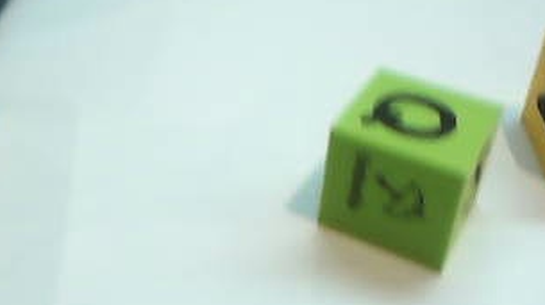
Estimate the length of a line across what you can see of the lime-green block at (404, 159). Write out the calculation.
Real span ~ 6.8 cm
Endpoints: (376, 244), (430, 82)
Apparent span = sqrt((430 - 376)**2 + (244 - 82)**2) = 171 px
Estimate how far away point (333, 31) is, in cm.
46.2
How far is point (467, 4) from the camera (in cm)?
49.4
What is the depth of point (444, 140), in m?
0.29
